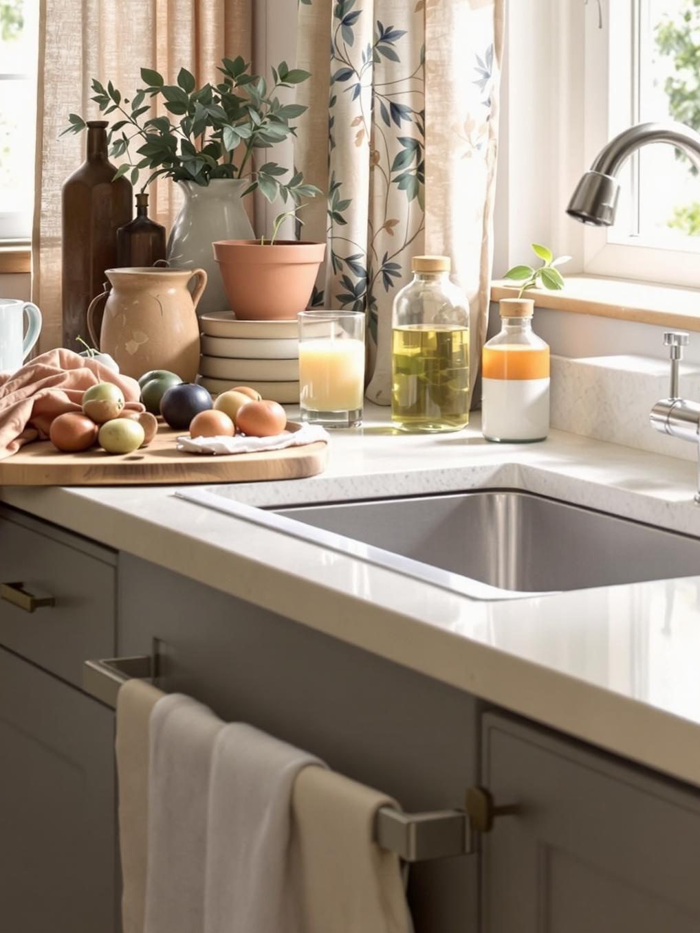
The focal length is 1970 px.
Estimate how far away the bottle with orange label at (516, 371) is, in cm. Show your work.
Opposite edges: (516, 298), (516, 443)
Physical size ≈ 17.6 cm
Size in pixels = 443 - 298 = 145 px
Distance from the camera = focal length × physical size / size in pixels = 1970 × 17.6 / 145 = 239.1 cm
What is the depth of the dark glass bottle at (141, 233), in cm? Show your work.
Opposite edges: (145, 189), (145, 268)
Physical size ≈ 11.7 cm
Size in pixels = 268 - 189 = 79 px
Distance from the camera = focal length × physical size / size in pixels = 1970 × 11.7 / 79 = 291.8 cm
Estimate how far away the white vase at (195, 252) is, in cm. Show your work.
Opposite edges: (213, 180), (207, 313)
Physical size ≈ 19.6 cm
Size in pixels = √((213 - 207)² + (313 - 180)²) = 133 px
Distance from the camera = focal length × physical size / size in pixels = 1970 × 19.6 / 133 = 290.3 cm
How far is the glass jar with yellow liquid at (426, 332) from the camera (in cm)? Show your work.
Opposite edges: (430, 255), (430, 432)
Physical size ≈ 22.5 cm
Size in pixels = 432 - 255 = 177 px
Distance from the camera = focal length × physical size / size in pixels = 1970 × 22.5 / 177 = 250.4 cm
